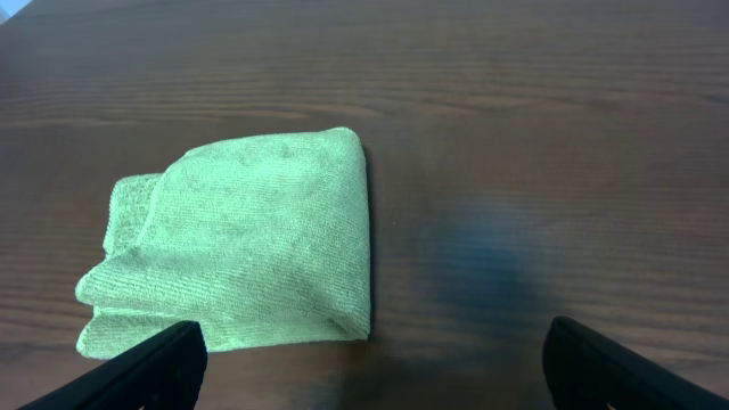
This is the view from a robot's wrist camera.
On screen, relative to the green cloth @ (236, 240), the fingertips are lower.
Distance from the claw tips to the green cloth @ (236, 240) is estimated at 119 millimeters.
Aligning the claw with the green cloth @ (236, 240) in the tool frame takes 68 millimeters left and 29 millimeters down.
